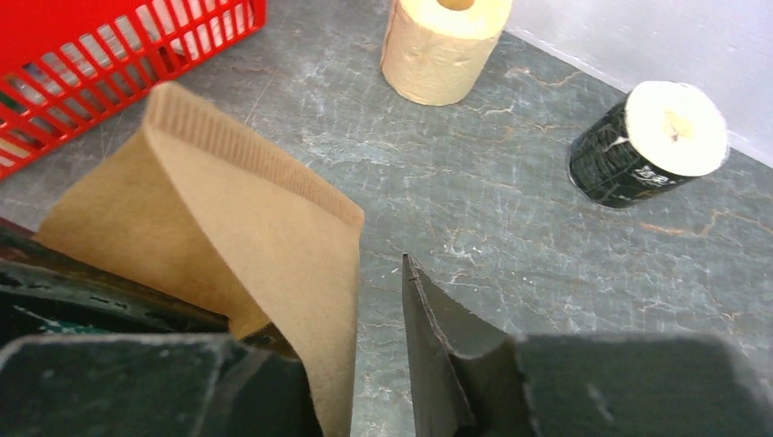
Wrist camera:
The black-wrapped roll seen at (x=653, y=146): how far in front of the fingers, along the direction the hand points? No need to be exact.
19 cm
For alignment with the black-wrapped roll seen at (x=653, y=146), would you move the gripper left or right?
right
